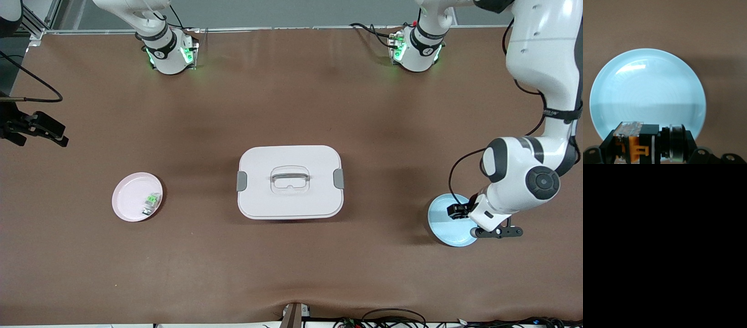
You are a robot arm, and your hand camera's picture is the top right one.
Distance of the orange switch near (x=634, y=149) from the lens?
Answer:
12.4 cm.
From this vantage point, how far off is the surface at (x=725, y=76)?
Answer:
24.1 cm.
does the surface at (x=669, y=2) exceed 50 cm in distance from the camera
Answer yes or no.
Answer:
No.
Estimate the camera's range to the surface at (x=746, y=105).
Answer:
24.6 cm.
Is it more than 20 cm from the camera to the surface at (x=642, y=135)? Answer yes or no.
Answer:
No.
